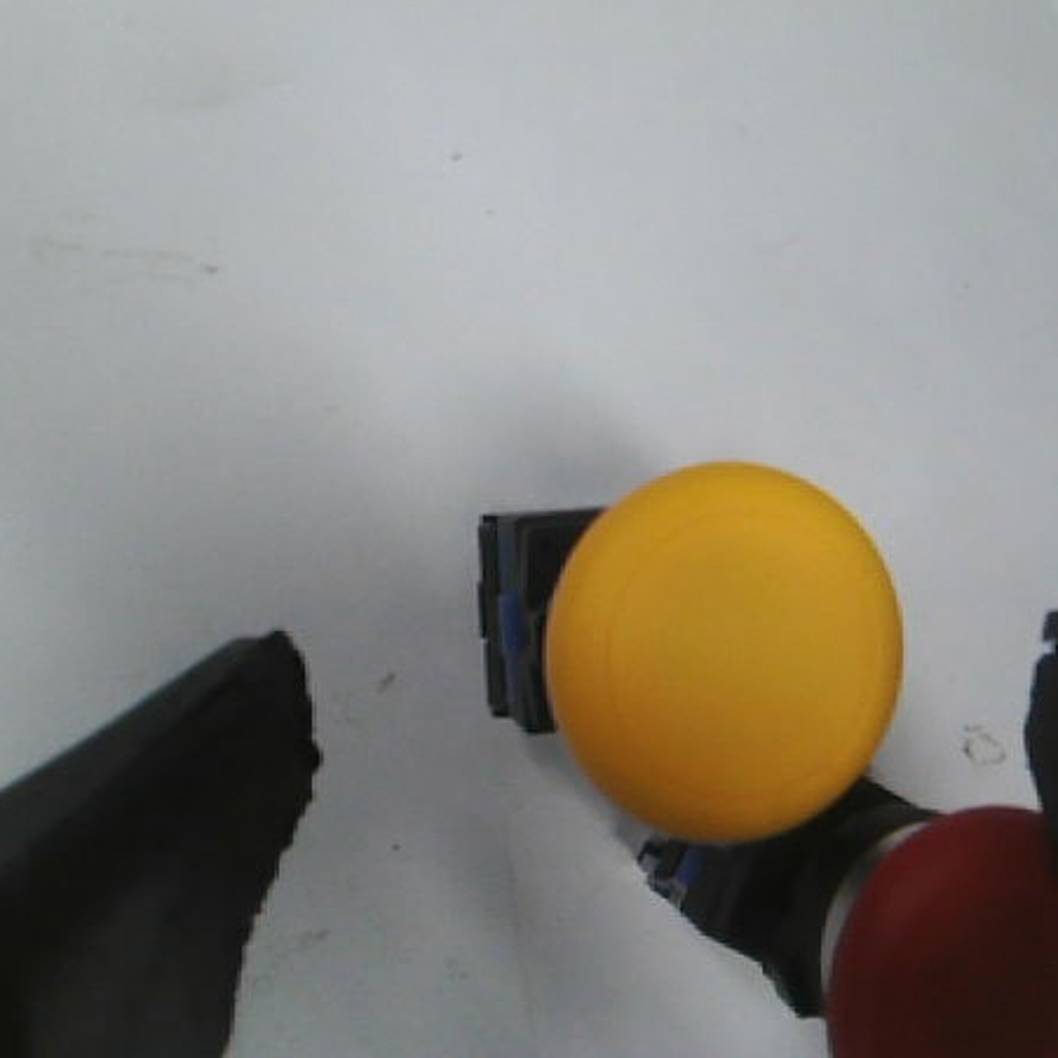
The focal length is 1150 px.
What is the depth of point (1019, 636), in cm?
21.1
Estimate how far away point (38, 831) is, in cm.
7.3
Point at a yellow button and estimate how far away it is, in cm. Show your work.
Position in the image: (723, 665)
Opposite edges: (724, 465), (724, 841)
Apparent span = 841 - 465 = 376 px
True span ≈ 3.8 cm
Depth = focal length × true span / apparent span = 1150 × 3.8 / 376 = 11.6 cm
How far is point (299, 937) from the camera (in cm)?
17.3
